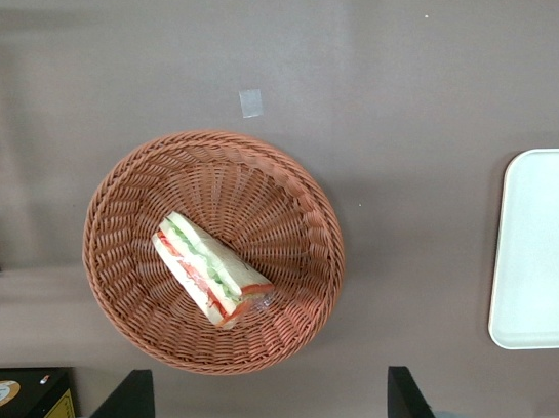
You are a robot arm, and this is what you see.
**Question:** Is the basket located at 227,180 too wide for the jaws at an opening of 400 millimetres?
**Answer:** No

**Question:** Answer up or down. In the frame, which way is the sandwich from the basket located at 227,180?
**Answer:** Down

